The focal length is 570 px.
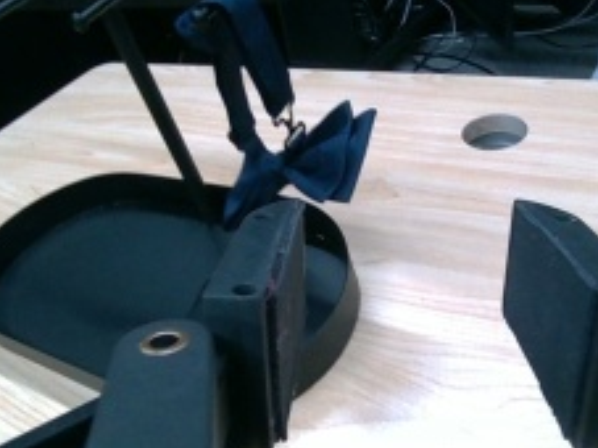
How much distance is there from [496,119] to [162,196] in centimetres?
27.2

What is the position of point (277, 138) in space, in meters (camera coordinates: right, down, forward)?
(-0.017, -0.075, 0.507)

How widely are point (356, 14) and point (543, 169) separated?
1.436 metres

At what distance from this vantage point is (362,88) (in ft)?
1.757

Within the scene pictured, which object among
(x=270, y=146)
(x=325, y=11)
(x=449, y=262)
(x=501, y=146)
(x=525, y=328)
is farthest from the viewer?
(x=325, y=11)

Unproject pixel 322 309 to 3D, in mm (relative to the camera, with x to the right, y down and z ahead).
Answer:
(15, 50, 337)

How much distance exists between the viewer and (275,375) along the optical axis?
0.078 metres

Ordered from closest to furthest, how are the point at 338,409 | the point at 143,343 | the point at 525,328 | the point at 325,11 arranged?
the point at 143,343
the point at 525,328
the point at 338,409
the point at 325,11

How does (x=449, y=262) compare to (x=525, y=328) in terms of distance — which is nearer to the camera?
(x=525, y=328)

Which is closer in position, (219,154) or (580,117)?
(580,117)

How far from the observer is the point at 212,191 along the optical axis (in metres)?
0.413

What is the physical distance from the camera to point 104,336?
1.234 feet

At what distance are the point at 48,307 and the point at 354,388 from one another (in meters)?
0.235

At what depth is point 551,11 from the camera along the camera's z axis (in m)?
1.889

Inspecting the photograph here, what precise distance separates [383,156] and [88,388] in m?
0.258

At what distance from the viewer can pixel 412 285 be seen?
335 millimetres

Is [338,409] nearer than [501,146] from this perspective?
Yes

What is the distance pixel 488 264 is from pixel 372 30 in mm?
1600

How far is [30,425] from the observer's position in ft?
1.113

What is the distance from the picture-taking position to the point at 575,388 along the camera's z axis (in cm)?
7.5

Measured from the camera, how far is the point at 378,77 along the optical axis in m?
0.542

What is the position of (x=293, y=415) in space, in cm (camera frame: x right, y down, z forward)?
(-0.2, 9.7, 29.4)

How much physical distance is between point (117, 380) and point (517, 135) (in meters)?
0.426
